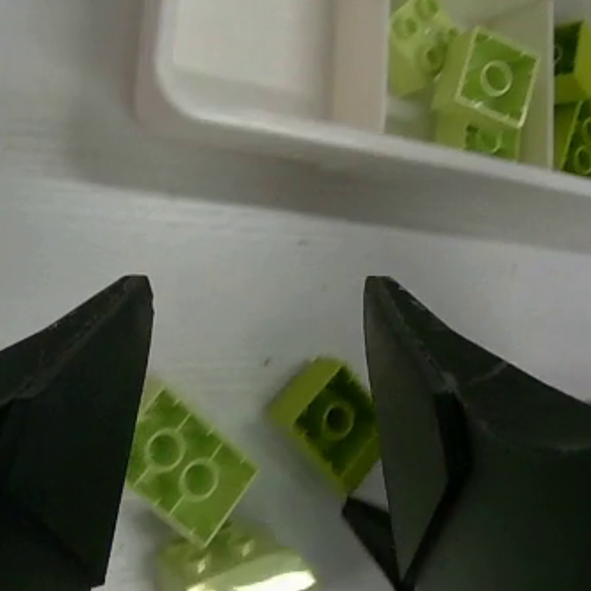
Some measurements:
Input: If the green lego at pixel [232, 582] is moved to line up with the still gripper, must that move be to the right?
A: Yes
B: No
Output: A
Input: Is the green brick at pixel [422, 31] found to the left or right of the green lego at pixel [232, 582] in this wrist-cam image?
A: left
B: right
Output: B
Input: is the green brick at pixel [422, 31] left or right of the lime-green lego at pixel [323, 408] in this picture?
A: left
B: right
Output: B
Input: Picture-wise, is the green lego at pixel [232, 582] up or down from the lime-green lego at pixel [323, 408]?
A: down
B: up
Output: A
Input: Looking at this image, if the gripper moves 7 centimeters forward, will the fingertips stop short of the green brick at pixel [422, 31]?
A: Yes
B: No
Output: A
Input: If the lime-green lego at pixel [323, 408] were slid to the green brick at pixel [422, 31], which way would it move in the image, down or up?
A: down
B: up
Output: B
